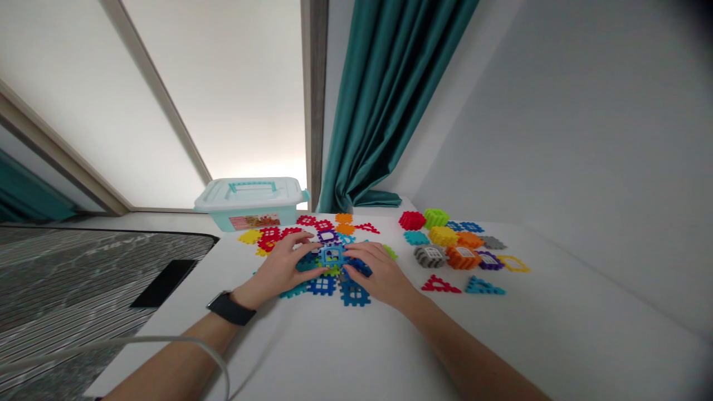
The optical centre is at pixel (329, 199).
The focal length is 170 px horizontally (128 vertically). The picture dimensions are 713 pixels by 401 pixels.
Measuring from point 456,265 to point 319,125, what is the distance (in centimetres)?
92.5

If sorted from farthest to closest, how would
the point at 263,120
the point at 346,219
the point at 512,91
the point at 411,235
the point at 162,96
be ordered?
the point at 263,120
the point at 162,96
the point at 512,91
the point at 346,219
the point at 411,235

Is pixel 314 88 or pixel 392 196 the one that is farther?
pixel 392 196

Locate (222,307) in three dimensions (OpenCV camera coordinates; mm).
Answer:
(-155, 208, 252)

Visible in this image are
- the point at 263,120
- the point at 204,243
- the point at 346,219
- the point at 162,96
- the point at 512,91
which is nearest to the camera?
the point at 346,219

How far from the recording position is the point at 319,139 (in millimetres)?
939

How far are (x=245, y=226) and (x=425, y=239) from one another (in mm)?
479

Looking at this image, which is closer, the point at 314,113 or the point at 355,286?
the point at 355,286

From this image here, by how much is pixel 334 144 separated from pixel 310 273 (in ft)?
2.40

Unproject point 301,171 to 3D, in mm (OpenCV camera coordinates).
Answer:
(-208, -275, 1270)

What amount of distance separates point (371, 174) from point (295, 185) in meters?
0.56

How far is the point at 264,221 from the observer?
1.526 ft

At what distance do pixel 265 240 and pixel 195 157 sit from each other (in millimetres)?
1095

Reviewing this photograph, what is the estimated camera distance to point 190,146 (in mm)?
1056

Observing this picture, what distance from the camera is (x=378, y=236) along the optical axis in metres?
0.48

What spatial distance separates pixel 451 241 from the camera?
0.44 m

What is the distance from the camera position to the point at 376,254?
0.28 metres

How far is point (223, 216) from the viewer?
42.0cm

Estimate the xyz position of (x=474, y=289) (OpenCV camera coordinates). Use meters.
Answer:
(0.291, 0.238, 0.349)

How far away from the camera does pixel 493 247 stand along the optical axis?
46.2 centimetres

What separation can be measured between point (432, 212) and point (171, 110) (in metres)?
1.34

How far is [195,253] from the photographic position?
23.67 inches

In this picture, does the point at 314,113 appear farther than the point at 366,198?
No
